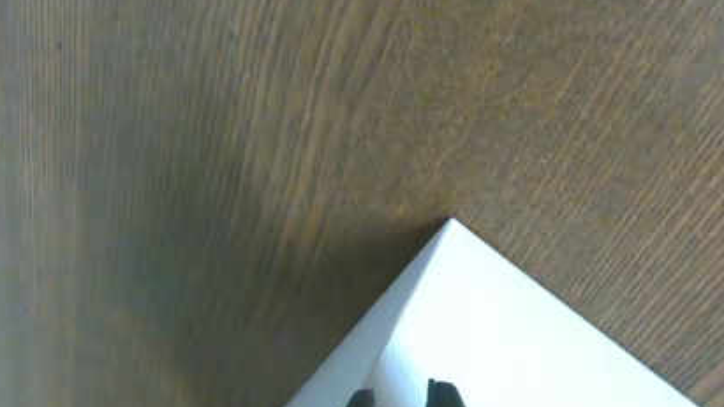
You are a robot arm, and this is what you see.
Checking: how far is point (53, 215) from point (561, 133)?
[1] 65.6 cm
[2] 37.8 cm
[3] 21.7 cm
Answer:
3
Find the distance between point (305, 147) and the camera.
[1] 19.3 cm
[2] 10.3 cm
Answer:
1
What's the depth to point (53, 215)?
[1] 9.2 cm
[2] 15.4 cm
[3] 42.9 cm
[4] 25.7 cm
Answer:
4
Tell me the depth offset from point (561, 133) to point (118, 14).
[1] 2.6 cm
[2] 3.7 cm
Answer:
2
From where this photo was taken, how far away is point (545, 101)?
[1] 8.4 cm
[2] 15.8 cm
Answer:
2
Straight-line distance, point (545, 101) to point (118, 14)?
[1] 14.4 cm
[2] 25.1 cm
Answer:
1
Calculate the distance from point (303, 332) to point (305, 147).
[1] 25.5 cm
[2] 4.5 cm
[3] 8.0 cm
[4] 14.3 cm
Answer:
3
